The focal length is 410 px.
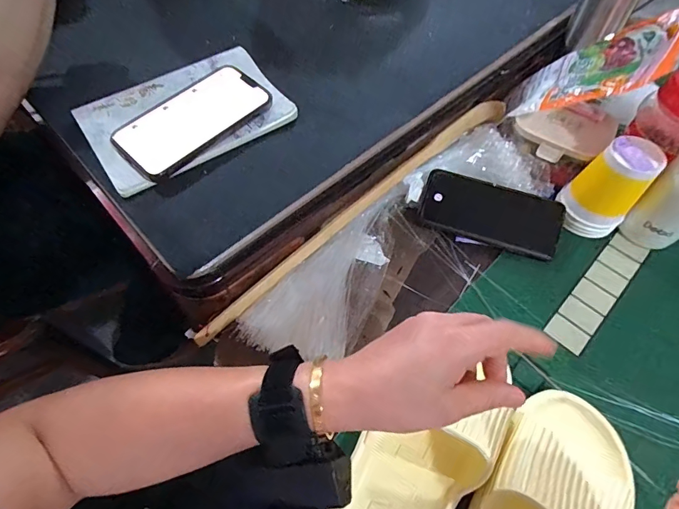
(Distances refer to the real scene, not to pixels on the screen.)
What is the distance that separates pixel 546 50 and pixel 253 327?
1.822 feet

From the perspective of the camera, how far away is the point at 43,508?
0.242m

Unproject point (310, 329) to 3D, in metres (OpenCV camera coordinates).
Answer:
(-0.030, 0.075, 0.404)

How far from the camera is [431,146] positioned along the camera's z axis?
524 mm

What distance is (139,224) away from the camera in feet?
1.217

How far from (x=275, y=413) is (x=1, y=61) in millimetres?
433

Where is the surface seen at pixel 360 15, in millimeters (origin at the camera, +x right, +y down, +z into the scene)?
(26, -329, 570)

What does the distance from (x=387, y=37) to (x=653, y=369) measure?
0.485m

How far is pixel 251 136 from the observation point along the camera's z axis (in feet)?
1.407

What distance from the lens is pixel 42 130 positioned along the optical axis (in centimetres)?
53.7

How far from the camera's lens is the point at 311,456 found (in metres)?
0.266

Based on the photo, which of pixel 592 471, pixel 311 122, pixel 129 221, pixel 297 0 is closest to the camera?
pixel 592 471

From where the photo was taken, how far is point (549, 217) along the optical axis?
541 mm

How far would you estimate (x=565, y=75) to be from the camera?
0.536 meters

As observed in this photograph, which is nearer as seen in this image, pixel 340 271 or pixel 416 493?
pixel 416 493

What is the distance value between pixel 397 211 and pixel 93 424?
385mm

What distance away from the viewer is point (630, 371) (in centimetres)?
44.3

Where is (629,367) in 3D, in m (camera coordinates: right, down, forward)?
(0.292, 0.115, 0.445)

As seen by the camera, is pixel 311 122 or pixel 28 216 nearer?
pixel 311 122

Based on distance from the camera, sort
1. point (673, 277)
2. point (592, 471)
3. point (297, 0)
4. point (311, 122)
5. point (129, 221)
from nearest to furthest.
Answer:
point (592, 471) → point (129, 221) → point (311, 122) → point (673, 277) → point (297, 0)

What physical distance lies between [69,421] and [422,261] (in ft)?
1.229

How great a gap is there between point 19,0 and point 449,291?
1.751ft
